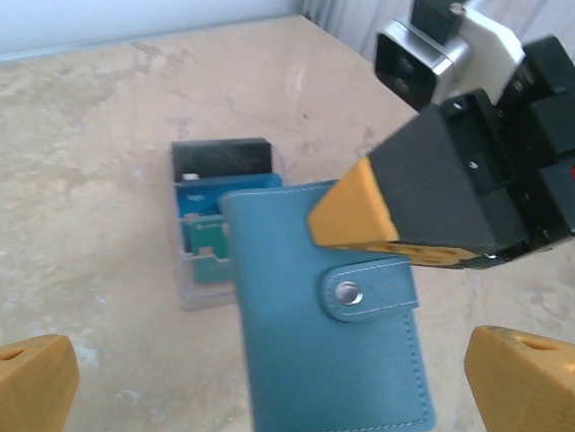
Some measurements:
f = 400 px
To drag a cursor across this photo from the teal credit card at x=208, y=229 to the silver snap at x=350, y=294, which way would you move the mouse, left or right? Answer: right
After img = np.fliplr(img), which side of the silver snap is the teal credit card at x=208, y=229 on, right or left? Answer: right
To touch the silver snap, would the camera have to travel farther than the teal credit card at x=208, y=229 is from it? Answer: no
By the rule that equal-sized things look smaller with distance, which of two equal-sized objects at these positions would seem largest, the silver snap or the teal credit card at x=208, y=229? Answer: the silver snap
